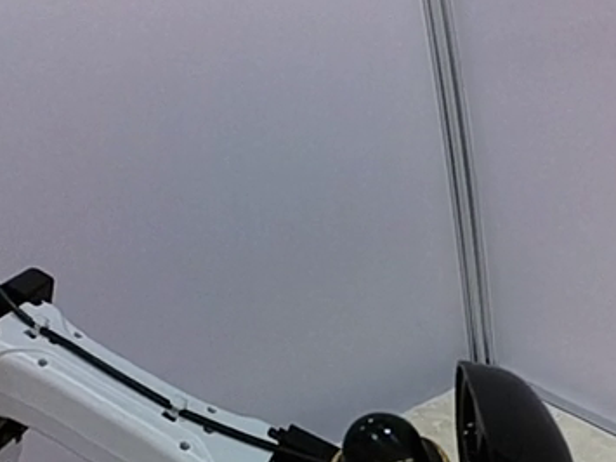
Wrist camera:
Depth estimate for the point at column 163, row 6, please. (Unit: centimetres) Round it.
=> It's 69 cm away.
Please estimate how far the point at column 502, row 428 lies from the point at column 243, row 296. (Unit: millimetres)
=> It's about 708 mm.
